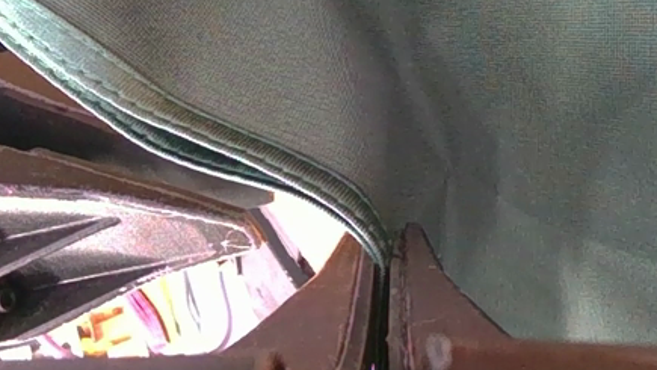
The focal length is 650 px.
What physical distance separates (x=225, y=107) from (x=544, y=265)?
8.0cm

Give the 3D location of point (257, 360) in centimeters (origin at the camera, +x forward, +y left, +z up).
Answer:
(3.6, 0.4, -0.9)

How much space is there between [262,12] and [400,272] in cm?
6.3

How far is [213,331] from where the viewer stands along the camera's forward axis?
85.8 centimetres

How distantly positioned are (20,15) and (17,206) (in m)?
0.062

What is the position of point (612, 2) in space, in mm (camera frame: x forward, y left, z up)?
(106, -49, 31)

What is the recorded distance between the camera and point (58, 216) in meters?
0.167

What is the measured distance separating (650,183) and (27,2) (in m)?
0.116

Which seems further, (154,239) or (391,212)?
(154,239)

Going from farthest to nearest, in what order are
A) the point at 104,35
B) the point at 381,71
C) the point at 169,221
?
the point at 169,221, the point at 381,71, the point at 104,35

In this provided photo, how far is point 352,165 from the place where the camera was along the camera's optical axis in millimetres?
133

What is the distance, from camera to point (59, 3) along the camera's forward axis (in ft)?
0.385

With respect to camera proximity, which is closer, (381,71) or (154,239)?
(381,71)

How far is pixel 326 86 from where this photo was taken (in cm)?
13.7

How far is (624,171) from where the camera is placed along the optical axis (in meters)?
0.119

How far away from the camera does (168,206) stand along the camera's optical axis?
164 millimetres

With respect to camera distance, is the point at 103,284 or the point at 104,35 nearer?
the point at 104,35

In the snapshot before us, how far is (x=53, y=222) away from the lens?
6.69 inches

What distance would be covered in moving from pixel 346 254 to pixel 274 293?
36.3 cm

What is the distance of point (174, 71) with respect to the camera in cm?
12.7

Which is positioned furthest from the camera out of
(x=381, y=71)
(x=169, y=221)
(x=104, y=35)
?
(x=169, y=221)

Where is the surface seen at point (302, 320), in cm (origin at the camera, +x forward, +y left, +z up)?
(8.8, 0.3, -1.8)

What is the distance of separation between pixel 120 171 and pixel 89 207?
1.1 cm
